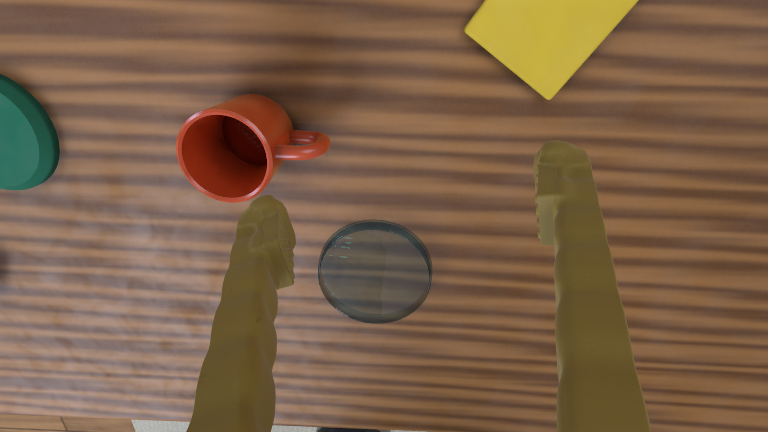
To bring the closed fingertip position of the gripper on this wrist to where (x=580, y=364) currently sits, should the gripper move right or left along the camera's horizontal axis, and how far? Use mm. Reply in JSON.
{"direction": "right", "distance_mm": 23}

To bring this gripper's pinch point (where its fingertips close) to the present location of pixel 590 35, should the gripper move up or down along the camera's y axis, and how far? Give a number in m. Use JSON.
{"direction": "up", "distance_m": 0.127}

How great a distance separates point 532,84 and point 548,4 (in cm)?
5.7

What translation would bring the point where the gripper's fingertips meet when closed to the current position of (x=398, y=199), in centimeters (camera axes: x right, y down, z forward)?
(0.4, -0.8, 22.4)

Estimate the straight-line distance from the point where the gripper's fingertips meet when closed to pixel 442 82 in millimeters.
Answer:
208

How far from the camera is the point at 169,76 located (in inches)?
14.21

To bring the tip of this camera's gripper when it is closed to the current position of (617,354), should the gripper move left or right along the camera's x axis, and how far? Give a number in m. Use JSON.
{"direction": "right", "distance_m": 0.030}

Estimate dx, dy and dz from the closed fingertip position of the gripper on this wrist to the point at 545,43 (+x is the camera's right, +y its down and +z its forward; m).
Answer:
(0.113, -0.123, 0.153)

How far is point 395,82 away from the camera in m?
0.353

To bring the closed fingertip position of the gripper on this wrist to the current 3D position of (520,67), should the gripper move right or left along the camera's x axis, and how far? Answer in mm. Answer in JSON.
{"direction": "right", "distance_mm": 96}

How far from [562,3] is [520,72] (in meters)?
0.054

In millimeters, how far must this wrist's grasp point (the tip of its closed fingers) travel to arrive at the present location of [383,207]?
229

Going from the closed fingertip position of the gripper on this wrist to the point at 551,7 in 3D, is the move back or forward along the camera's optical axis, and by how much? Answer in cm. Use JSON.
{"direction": "forward", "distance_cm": 14.3}

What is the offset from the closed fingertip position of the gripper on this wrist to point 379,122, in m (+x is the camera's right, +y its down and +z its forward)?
(-0.013, -0.072, 0.194)

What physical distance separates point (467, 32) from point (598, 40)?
0.322 feet

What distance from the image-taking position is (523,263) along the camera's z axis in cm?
41.9

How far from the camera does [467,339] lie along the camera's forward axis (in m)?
0.463

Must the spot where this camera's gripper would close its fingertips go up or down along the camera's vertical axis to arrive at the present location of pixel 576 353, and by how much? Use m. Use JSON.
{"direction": "down", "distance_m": 0.031}

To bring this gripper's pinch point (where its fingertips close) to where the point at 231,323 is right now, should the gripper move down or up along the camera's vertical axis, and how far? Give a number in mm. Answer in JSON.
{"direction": "down", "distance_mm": 34}

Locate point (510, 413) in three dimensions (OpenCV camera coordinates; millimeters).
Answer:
(149, 232, 506)
